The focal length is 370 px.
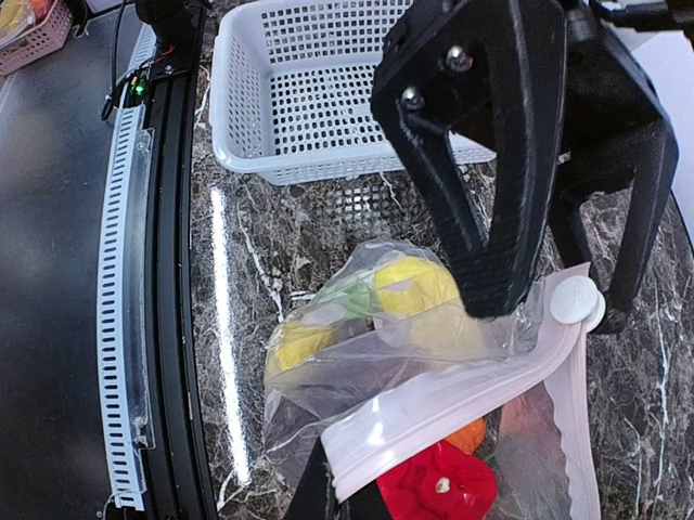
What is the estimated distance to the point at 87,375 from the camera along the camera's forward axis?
0.352 meters

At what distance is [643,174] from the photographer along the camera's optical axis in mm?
90

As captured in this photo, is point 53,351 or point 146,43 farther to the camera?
point 146,43

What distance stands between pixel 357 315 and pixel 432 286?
0.182 feet

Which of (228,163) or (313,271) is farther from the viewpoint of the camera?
(313,271)

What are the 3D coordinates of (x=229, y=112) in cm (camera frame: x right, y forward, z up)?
(-10.7, 34.1, 14.9)

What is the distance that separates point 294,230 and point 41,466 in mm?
446

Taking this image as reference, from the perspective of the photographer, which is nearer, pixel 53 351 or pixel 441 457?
pixel 441 457

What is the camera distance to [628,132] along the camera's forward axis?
0.096m

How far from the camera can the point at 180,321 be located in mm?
378

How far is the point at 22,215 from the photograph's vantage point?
417 mm

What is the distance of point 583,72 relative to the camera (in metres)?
0.083

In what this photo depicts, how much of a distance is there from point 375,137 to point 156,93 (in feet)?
1.091

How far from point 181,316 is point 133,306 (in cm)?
6.1

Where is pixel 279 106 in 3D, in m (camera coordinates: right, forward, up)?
(-0.074, 0.448, 0.199)

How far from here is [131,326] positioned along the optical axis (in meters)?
0.370

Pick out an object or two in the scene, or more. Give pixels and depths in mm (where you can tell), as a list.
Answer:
- red pepper [438, 488]: 154 mm
- pinkish zipper [455, 406]
- orange fruit [466, 436]

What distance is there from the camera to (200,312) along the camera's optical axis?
14.80 inches
